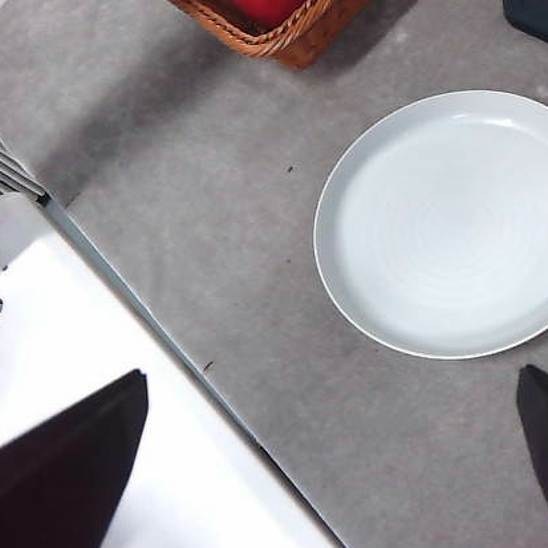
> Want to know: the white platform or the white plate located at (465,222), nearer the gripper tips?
The white plate
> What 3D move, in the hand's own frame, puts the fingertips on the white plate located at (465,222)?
Right: 86 mm; down: 56 mm; forward: 263 mm
